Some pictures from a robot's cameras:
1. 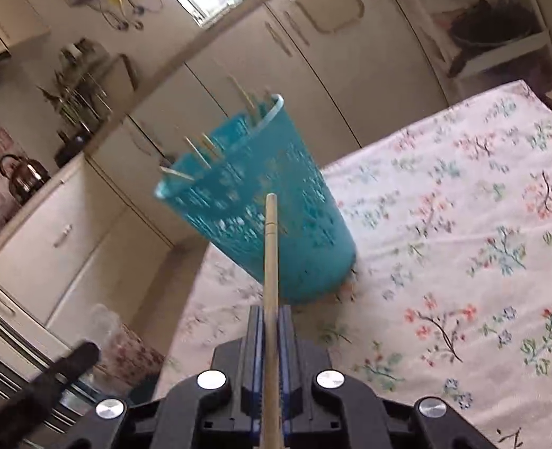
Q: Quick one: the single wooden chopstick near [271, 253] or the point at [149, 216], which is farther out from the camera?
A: the point at [149, 216]
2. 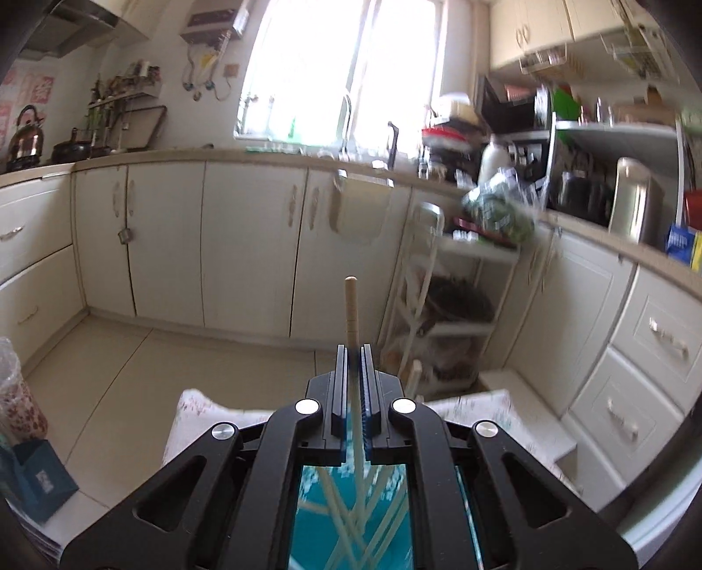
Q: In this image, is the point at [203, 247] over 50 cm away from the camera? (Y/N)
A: Y
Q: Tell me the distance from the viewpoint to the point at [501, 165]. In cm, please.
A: around 89.3 cm
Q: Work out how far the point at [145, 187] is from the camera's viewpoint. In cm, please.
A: around 74.7 cm
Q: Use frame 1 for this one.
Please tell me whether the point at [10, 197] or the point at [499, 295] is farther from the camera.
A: the point at [10, 197]
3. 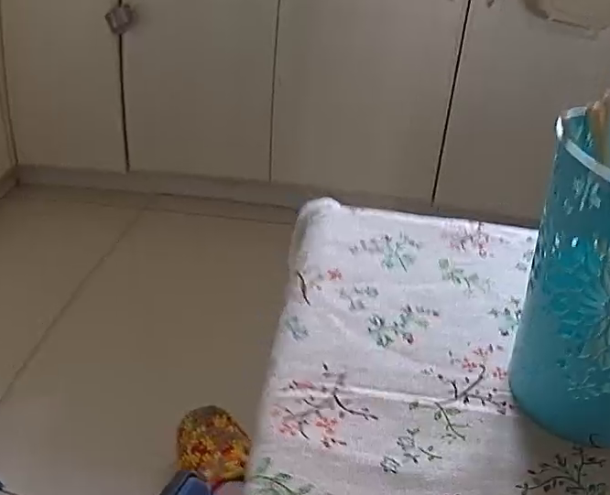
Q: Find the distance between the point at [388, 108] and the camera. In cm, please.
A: around 113.2 cm
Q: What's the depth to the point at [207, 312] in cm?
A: around 101.7 cm
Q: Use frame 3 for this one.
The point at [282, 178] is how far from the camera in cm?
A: around 127.7 cm
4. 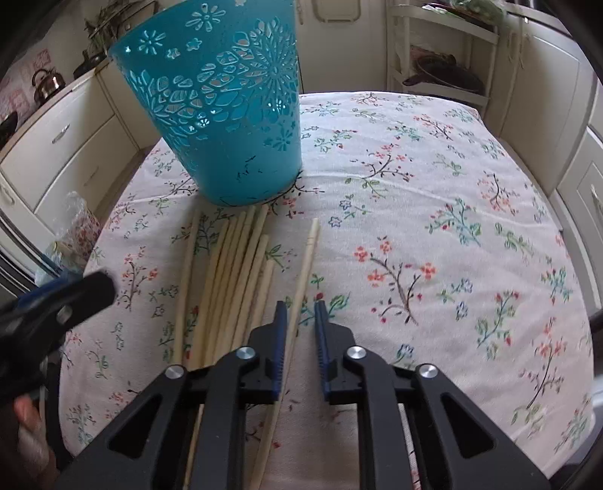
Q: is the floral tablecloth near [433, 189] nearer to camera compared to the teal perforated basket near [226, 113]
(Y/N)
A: N
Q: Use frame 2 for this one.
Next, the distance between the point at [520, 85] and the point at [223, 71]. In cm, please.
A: around 164.4 cm
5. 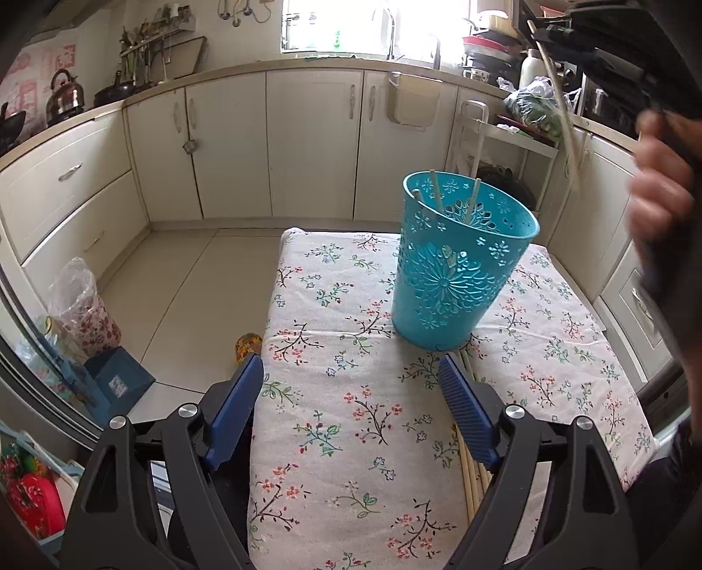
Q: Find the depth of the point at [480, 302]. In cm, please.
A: around 22.2 cm
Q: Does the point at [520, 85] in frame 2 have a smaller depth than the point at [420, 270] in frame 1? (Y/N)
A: N
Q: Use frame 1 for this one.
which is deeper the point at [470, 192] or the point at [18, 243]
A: the point at [18, 243]
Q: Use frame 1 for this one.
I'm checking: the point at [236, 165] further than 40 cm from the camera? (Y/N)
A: N
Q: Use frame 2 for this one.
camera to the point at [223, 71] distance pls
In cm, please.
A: around 100.5 cm
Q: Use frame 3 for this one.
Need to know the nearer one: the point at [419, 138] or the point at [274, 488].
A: the point at [274, 488]
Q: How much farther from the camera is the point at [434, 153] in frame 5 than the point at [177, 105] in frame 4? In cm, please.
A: 86.6 cm
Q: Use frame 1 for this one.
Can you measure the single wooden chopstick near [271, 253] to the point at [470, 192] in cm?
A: around 21.9 cm
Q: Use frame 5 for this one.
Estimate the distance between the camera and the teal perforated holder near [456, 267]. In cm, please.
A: around 19.7 cm
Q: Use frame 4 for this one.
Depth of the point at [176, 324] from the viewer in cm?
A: around 13.3 cm
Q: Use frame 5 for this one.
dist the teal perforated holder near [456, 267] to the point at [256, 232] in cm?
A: around 115.9 cm
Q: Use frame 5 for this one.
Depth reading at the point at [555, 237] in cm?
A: around 78.3 cm
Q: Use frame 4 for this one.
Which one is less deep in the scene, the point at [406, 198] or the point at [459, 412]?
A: the point at [459, 412]
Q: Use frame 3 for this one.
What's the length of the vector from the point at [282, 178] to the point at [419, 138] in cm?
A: around 32.2 cm
